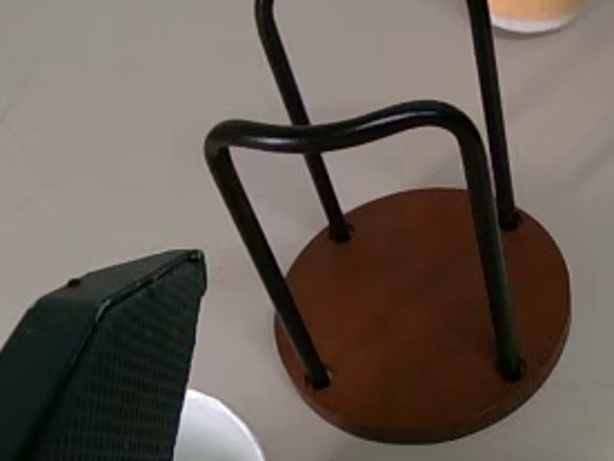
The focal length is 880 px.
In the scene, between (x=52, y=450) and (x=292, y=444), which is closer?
(x=52, y=450)

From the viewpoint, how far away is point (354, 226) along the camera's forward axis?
33.4cm

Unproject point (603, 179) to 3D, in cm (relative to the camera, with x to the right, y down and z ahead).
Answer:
(11.3, -1.9, 32.3)

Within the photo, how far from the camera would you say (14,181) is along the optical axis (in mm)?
420

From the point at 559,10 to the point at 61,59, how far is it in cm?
26.3

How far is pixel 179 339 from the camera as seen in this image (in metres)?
0.098

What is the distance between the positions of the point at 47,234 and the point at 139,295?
318 millimetres

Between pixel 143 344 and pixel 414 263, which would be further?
pixel 414 263

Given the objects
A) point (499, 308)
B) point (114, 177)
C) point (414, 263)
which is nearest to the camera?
point (499, 308)

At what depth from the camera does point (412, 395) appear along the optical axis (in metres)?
0.279

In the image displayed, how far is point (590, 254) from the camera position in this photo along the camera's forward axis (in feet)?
0.996

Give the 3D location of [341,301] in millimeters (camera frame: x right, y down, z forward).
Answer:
(13, 25, 313)

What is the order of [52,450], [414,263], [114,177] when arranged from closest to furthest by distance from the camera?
1. [52,450]
2. [414,263]
3. [114,177]

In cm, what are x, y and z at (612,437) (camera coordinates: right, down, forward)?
(9.3, 6.3, 26.0)

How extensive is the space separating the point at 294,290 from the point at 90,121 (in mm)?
169

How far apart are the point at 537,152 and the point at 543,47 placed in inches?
2.57

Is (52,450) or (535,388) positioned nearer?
(52,450)

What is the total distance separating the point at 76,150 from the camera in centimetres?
42.3

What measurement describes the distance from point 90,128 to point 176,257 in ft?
1.146

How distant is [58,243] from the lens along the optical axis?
0.382 meters

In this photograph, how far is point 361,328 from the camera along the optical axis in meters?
0.303

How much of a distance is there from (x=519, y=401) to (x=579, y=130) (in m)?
0.124

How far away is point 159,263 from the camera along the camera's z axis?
9.6 cm
